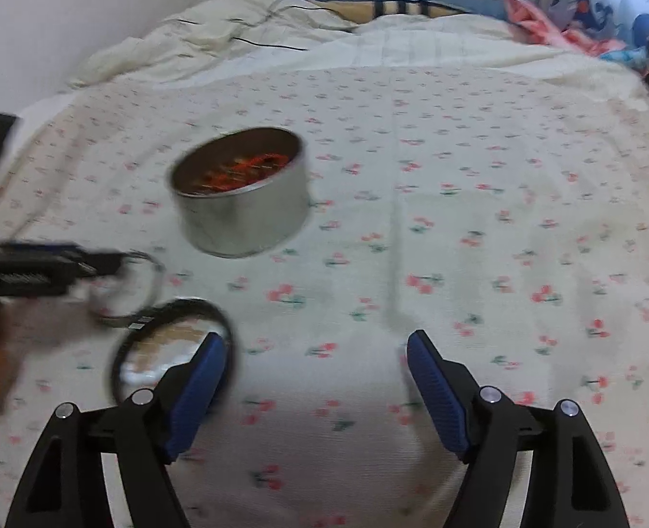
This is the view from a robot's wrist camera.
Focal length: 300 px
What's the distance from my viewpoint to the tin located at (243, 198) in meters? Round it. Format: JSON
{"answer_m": 0.16}
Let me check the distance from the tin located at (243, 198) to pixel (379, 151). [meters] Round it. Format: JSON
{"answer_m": 0.14}
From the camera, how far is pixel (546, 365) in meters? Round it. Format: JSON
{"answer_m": 0.11}
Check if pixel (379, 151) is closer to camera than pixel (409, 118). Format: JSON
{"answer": true}
